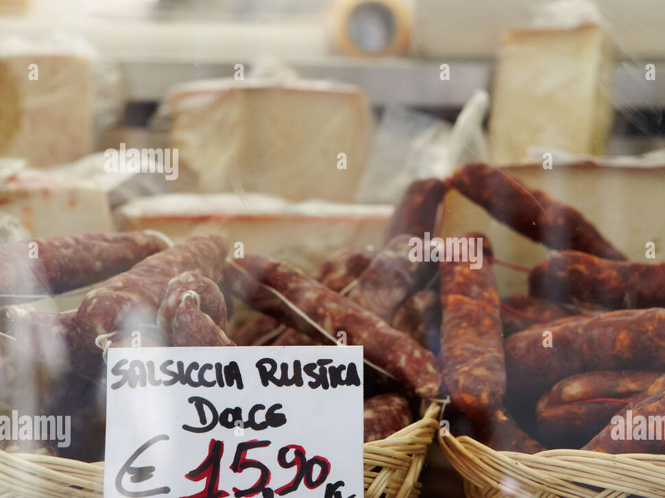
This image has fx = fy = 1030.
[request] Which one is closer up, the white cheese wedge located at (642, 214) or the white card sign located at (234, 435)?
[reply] The white card sign.
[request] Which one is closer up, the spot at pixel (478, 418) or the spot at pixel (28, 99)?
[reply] The spot at pixel (478, 418).
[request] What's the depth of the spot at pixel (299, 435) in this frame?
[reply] 569 millimetres.
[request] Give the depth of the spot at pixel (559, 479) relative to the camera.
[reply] 570 millimetres.
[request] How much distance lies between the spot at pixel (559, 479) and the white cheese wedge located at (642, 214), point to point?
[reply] 266 millimetres.
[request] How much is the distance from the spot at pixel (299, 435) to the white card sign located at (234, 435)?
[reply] 35 millimetres.
